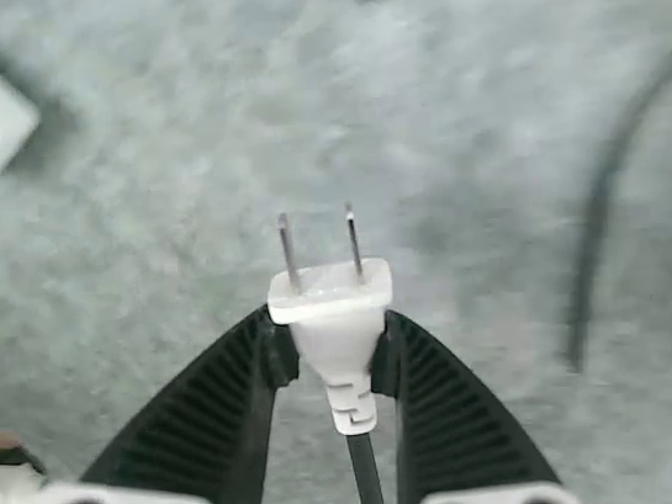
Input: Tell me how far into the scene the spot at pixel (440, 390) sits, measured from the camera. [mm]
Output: The depth of the spot at pixel (440, 390) is 98 millimetres.
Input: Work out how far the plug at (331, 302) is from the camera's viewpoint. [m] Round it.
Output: The plug at (331, 302) is at a depth of 0.11 metres.
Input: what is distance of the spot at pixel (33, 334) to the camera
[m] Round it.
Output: The spot at pixel (33, 334) has a depth from the camera of 0.20 metres.
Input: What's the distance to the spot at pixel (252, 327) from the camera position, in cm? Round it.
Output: The spot at pixel (252, 327) appears at a camera distance of 12 centimetres.
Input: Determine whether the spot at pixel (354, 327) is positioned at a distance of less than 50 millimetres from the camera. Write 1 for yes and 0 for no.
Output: 0
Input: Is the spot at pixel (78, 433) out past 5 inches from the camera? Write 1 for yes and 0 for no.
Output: 1
